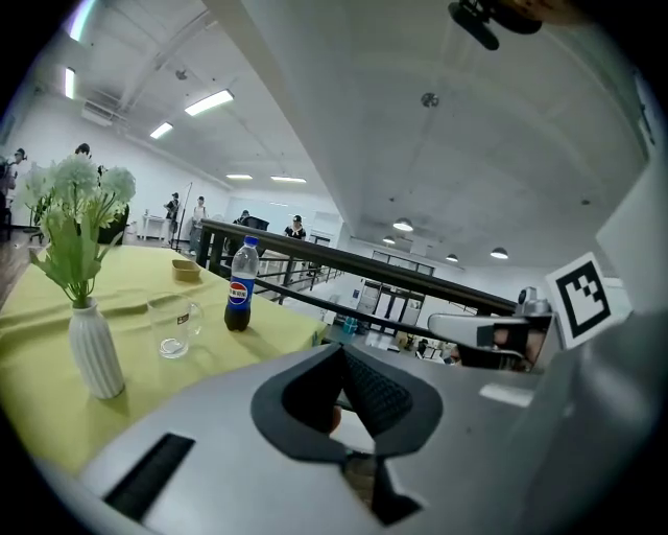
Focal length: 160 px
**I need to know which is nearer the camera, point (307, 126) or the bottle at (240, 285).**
the bottle at (240, 285)

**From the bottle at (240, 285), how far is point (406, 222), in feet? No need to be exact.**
13 feet

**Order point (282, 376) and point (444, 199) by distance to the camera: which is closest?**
point (282, 376)

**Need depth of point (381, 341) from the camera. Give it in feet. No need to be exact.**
21 feet

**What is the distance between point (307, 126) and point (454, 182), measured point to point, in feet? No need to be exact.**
11 feet

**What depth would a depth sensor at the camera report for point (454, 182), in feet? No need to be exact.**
9 feet

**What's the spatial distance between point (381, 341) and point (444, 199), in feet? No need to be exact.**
19 feet

